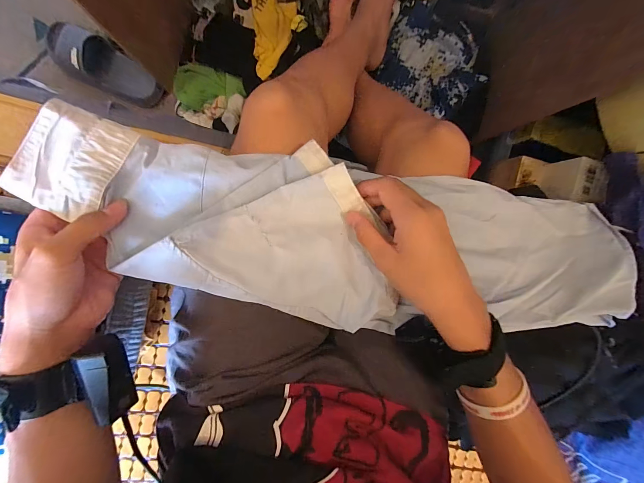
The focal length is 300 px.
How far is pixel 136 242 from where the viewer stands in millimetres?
284

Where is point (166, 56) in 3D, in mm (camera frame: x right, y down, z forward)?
(-409, -489, 794)

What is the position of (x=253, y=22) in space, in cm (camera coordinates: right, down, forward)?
(-16.4, -52.6, 71.7)

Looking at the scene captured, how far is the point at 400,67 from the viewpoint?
0.707m

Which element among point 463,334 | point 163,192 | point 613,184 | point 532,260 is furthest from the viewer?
point 613,184

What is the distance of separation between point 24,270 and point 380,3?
730 millimetres

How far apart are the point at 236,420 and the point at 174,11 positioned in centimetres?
92.3

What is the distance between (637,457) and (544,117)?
2.144 ft

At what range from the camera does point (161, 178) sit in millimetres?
278

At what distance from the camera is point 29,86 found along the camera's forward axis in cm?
43.4

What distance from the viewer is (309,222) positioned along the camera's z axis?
0.980 feet

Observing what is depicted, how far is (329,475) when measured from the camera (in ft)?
0.962

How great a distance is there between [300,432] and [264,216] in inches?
8.49

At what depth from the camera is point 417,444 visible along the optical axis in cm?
33.2

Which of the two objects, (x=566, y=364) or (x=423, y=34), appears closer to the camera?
(x=566, y=364)

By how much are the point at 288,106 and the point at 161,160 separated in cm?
14.6

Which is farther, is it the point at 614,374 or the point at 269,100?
the point at 614,374

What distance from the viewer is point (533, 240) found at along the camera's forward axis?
1.253ft

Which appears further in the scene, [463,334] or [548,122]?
[548,122]

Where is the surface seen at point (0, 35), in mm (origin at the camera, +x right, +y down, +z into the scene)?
(-850, -547, 810)

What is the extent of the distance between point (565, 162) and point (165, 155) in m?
0.712

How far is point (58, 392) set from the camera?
0.830 feet

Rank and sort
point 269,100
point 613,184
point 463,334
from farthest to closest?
point 613,184 > point 269,100 > point 463,334
